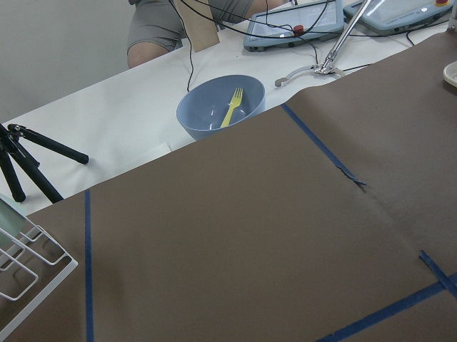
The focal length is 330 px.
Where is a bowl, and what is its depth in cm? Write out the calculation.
Position in the image: (202, 110)
Endpoints: (179, 122), (262, 84)
Span in pixels = √((262 − 179)² + (122 − 84)²) = 91 px
Physical span ≈ 19.3 cm
Depth = focal length × physical span ÷ span in pixels = 330 × 19.3 ÷ 91 = 70.0 cm
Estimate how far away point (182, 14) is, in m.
1.03
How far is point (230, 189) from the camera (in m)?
0.52
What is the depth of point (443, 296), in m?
0.34
